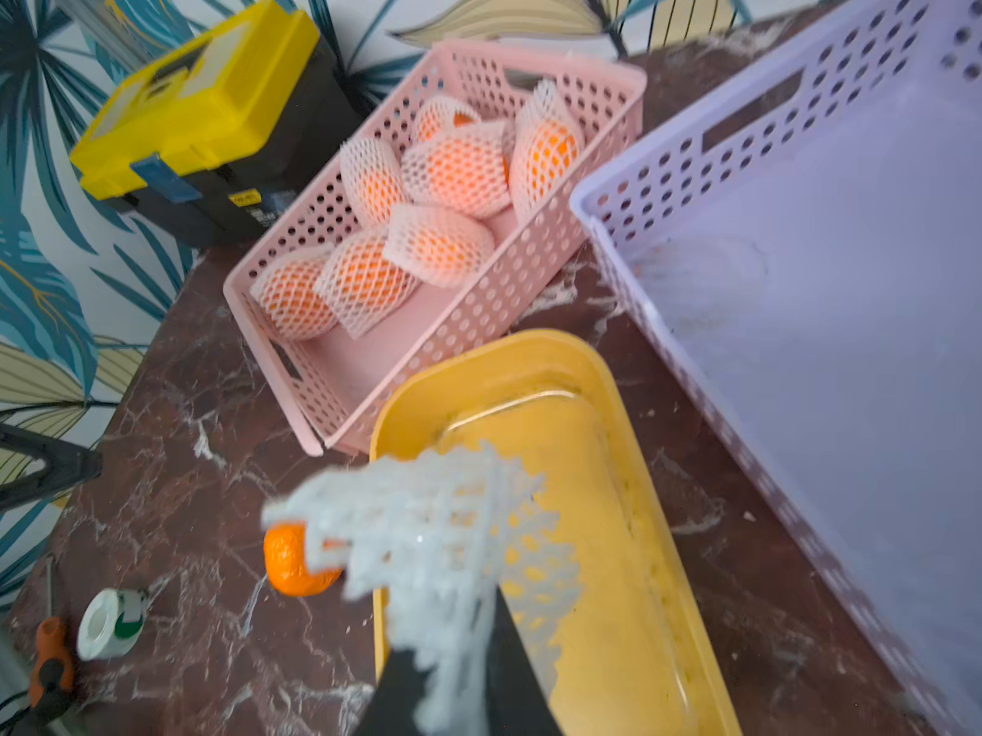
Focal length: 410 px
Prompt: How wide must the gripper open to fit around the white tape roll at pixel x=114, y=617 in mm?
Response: 59

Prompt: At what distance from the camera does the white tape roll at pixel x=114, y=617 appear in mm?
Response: 385

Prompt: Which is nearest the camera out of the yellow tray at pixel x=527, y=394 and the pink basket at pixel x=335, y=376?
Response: yellow tray

